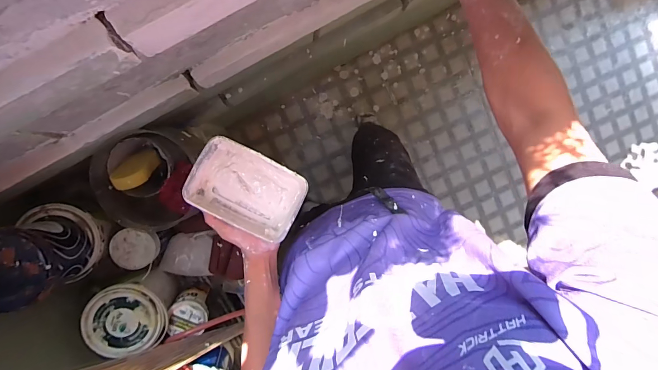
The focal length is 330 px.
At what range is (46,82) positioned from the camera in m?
0.419

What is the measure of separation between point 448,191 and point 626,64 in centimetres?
108.1

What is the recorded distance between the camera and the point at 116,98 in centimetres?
65.5

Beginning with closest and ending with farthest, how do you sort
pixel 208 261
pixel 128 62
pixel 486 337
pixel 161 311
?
pixel 486 337
pixel 128 62
pixel 161 311
pixel 208 261

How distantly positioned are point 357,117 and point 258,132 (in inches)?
17.99

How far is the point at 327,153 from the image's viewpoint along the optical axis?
5.021 feet

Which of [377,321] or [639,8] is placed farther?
[639,8]

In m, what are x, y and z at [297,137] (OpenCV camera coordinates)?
(-0.142, -0.215, 1.500)

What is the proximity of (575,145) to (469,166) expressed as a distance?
1.335 meters

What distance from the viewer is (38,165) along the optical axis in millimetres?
688

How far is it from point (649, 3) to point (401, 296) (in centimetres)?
220.2

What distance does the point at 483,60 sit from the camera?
0.403 metres

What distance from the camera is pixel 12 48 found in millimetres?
396

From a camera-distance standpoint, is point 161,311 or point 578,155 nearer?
point 578,155

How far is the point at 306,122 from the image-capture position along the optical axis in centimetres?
149.9

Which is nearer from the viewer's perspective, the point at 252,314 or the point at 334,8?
the point at 252,314

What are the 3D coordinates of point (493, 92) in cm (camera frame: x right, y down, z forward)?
(20.4, -11.5, 40.8)

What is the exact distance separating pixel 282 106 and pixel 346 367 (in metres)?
1.323

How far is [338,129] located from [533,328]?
52.71 inches

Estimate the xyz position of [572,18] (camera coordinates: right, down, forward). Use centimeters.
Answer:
(117.6, -80.4, 158.6)

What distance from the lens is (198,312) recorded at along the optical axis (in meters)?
0.852

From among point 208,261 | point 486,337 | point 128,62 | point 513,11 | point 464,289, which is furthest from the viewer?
point 208,261

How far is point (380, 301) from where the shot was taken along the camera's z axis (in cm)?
34.4
